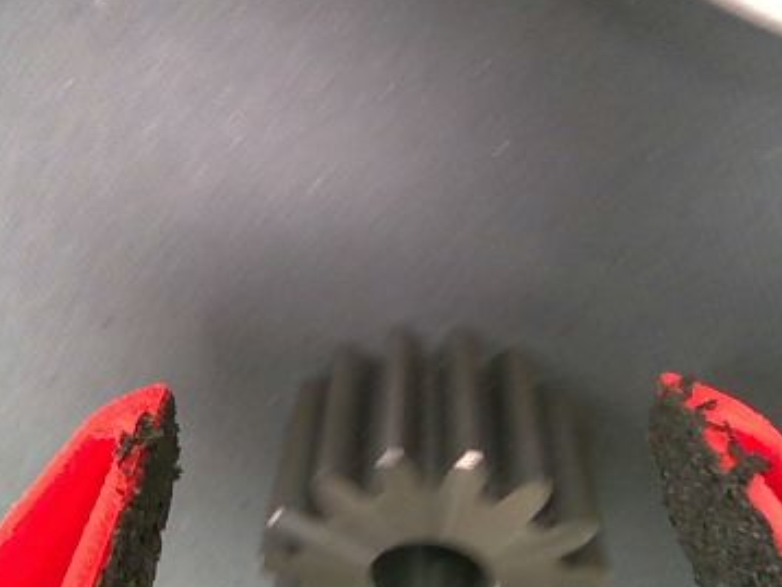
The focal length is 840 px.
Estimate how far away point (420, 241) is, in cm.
10.6
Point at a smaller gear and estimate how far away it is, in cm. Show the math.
Location: (435, 535)
Edges: (265, 535), (591, 485)
Size in the image = sqrt((591 - 265)^2 + (535 - 485)^2) = 330 px
Real size: about 3.9 cm
Distance from the camera = focal length * real size / size in the image = 840 * 3.9 / 330 = 9.9 cm
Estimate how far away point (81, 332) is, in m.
0.118
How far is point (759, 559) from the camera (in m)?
0.072
